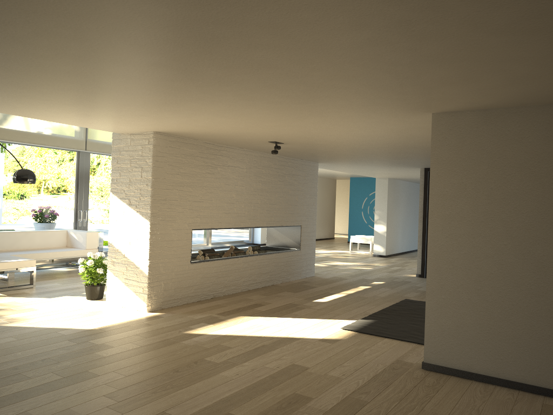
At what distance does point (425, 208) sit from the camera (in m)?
8.50

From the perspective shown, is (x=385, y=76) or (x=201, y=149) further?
(x=201, y=149)

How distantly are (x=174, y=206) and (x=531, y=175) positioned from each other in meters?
3.63

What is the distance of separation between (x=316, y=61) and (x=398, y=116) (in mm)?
1589

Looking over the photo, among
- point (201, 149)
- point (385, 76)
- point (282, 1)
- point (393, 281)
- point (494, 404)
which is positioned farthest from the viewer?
point (393, 281)

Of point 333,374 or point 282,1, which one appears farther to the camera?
point 333,374

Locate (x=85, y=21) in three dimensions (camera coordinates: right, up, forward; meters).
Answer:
(-0.80, 0.75, 2.01)

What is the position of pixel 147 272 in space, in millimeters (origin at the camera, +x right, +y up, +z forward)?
(-1387, -761, 5158)

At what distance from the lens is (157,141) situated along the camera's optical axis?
17.1 feet

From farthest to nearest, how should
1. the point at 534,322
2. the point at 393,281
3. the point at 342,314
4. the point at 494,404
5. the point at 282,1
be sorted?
the point at 393,281
the point at 342,314
the point at 534,322
the point at 494,404
the point at 282,1

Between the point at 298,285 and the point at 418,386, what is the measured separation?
3.99m

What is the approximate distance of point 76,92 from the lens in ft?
11.1

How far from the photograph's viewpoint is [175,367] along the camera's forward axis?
11.4ft

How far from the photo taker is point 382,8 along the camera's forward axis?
1.78m

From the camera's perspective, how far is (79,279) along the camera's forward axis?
7.07 m

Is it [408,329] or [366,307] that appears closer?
[408,329]

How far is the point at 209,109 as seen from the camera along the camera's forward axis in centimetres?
383

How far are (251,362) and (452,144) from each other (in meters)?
2.23

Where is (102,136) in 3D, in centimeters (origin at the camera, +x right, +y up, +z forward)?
(-339, 126, 932)

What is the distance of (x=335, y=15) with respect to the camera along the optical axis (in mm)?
1852

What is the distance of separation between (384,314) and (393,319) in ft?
0.77

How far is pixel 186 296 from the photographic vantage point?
18.5ft

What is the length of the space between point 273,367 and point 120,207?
9.19 ft
